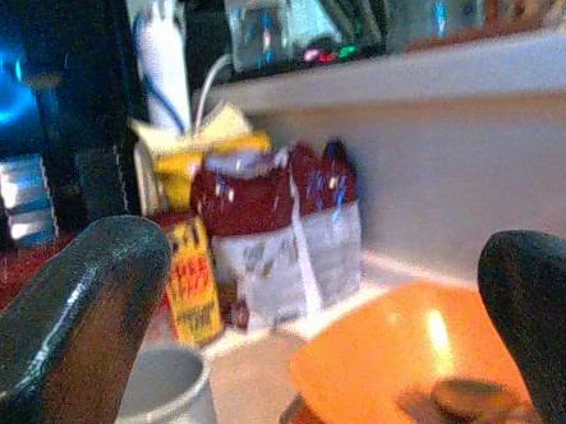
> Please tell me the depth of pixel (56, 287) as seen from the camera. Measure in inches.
Around 2.8 in.
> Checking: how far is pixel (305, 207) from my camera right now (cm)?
Around 50.3 cm.
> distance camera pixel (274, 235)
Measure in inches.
Around 19.0 in.
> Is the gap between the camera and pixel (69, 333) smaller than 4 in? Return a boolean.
True
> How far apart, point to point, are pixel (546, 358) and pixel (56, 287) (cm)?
Around 7.4 cm.
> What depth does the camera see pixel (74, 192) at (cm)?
Around 59.9 cm.
